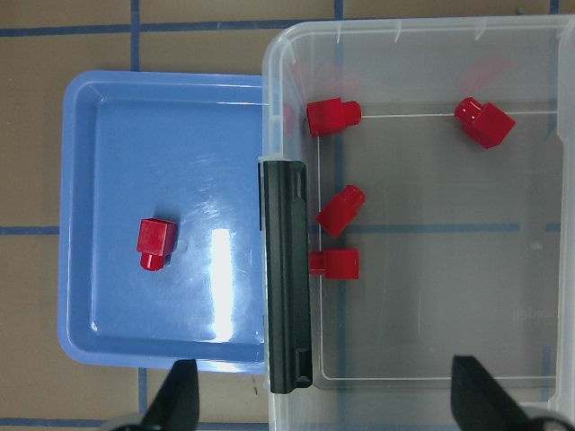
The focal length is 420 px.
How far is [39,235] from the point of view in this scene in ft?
1.632

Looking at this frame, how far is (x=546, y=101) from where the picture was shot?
0.470 metres

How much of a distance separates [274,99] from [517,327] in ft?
1.259

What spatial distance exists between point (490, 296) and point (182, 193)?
0.375 meters

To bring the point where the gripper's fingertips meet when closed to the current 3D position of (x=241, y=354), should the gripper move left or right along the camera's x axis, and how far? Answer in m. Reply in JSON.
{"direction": "left", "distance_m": 0.069}

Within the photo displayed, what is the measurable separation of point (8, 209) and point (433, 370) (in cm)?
53.7

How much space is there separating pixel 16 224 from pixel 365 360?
17.48 inches

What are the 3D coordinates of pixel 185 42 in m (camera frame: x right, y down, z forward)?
(-0.121, -0.203, 0.484)

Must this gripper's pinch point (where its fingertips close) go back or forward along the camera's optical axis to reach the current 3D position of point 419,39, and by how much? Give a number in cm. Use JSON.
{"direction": "forward", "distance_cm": 16.0}

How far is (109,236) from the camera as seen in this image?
494 millimetres

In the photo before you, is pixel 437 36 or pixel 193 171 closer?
pixel 437 36

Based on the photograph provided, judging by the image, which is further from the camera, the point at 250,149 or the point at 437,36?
the point at 250,149

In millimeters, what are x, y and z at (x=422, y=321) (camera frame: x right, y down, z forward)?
(153, 121, 480)

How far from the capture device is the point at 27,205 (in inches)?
19.56

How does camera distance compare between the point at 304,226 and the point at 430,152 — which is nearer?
the point at 304,226

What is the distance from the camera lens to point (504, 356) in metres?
0.479

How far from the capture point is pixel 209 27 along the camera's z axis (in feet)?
1.583

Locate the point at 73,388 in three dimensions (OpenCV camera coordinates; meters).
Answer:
(-0.262, 0.207, 0.502)

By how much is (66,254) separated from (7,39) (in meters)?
0.269

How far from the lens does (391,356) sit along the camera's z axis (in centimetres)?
48.3

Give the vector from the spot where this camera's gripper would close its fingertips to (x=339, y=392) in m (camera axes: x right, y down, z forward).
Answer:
(0.045, 0.148, 0.326)

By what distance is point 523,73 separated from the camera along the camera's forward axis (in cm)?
39.8

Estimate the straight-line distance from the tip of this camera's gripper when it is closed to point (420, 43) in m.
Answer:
0.271

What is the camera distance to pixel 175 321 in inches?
19.47

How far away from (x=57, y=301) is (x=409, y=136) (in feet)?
1.444
